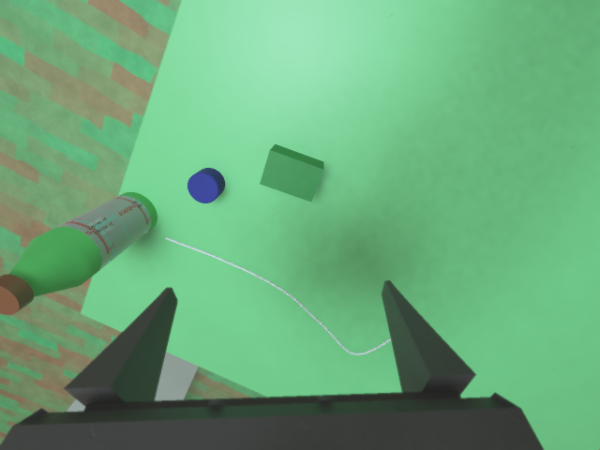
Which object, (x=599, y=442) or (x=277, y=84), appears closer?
(x=277, y=84)

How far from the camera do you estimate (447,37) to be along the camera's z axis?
294 mm

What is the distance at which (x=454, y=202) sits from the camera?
363 mm

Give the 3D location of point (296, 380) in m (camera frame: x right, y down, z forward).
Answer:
(-0.006, 0.269, 0.508)

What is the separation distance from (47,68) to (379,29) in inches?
46.68

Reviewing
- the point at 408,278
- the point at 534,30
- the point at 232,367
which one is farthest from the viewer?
the point at 232,367

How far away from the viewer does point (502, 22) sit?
0.29 m

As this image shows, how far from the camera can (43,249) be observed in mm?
257

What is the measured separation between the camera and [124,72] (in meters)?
0.96

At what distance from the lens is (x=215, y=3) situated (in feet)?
0.97

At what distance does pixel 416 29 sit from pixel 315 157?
0.16 m

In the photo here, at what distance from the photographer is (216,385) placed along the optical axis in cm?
155.4

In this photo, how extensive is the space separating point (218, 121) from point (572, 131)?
15.49 inches

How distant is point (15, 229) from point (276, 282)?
1.42 meters

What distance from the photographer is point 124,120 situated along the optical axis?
3.364 feet

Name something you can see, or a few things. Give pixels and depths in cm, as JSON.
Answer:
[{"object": "block", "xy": [292, 172], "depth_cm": 31.9}, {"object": "bottle", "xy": [76, 249], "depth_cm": 27.1}, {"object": "cylinder", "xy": [206, 185], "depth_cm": 34.5}]

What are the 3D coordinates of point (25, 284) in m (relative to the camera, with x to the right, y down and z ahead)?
(-0.220, 0.048, 0.235)

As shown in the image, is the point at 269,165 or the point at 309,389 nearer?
the point at 269,165
